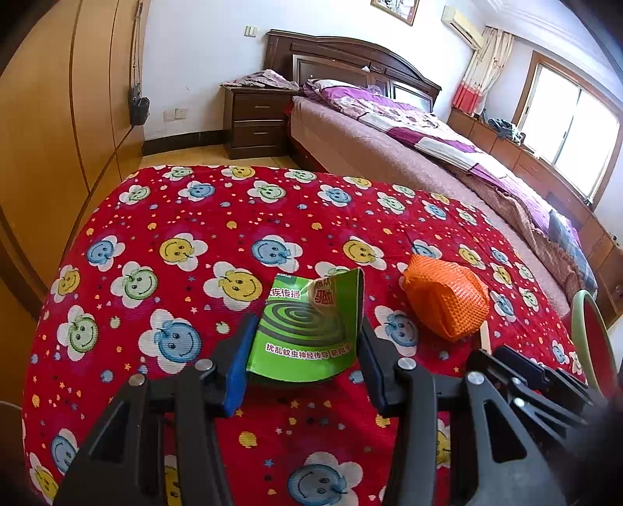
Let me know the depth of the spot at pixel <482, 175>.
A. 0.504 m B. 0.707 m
B.
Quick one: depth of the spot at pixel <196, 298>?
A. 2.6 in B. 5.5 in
B.
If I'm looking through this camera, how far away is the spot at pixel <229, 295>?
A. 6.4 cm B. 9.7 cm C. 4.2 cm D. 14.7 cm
D.
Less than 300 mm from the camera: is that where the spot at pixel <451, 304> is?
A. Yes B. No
A.
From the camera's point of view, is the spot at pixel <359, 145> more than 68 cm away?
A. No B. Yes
B.
